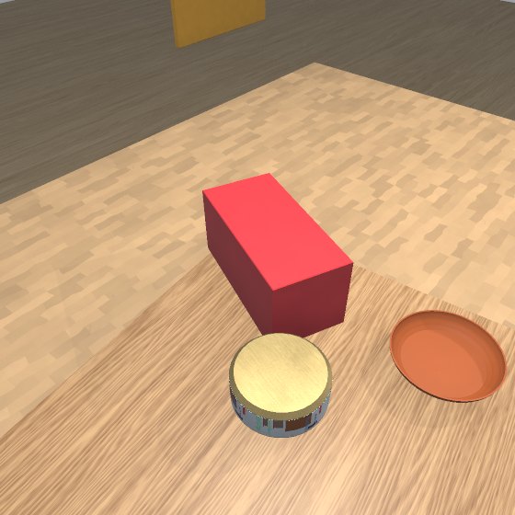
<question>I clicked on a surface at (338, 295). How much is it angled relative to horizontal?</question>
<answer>90°</answer>
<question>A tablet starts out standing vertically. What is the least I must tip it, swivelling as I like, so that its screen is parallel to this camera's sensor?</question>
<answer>42°</answer>
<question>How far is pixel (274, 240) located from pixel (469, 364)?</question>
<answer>8.2 in</answer>
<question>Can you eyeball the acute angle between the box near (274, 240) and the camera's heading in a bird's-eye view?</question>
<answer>25°</answer>
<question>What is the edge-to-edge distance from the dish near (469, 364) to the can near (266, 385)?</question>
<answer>2.4 in</answer>
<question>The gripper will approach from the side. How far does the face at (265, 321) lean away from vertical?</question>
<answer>0°</answer>
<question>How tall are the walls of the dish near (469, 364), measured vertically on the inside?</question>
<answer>0.6 in</answer>
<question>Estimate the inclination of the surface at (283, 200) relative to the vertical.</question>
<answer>90°</answer>
